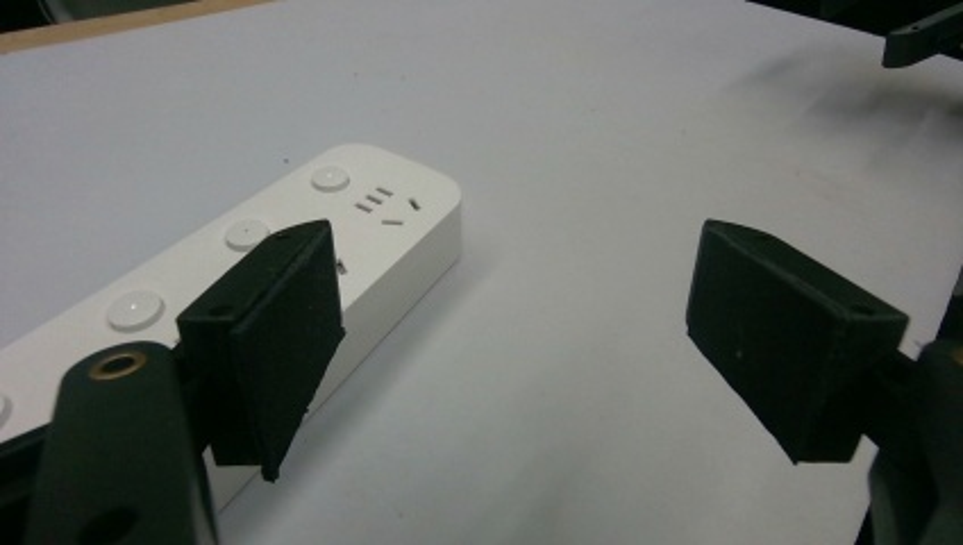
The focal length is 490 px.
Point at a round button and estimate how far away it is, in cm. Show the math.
Location: (135, 312)
Edges: (110, 311), (162, 311)
Span in pixels = 162 - 110 = 52 px
Physical span ≈ 1.5 cm
Distance from the camera = focal length · physical span / span in pixels = 490 · 1.5 / 52 = 14.1 cm
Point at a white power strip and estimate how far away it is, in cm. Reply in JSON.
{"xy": [389, 203], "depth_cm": 19.2}
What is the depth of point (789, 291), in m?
0.079
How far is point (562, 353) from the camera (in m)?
0.186
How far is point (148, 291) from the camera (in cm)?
15.2
